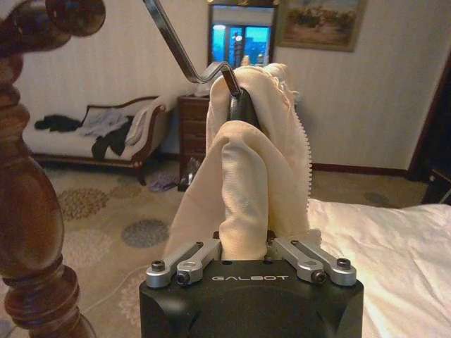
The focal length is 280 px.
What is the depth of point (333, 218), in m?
1.37
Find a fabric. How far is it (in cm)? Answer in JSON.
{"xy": [398, 249], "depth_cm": 119.4}
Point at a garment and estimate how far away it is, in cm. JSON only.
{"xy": [61, 123], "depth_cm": 331.1}
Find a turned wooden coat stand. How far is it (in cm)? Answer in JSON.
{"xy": [41, 299], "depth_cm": 31.3}
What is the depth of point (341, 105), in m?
3.21
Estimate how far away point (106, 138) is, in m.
2.84
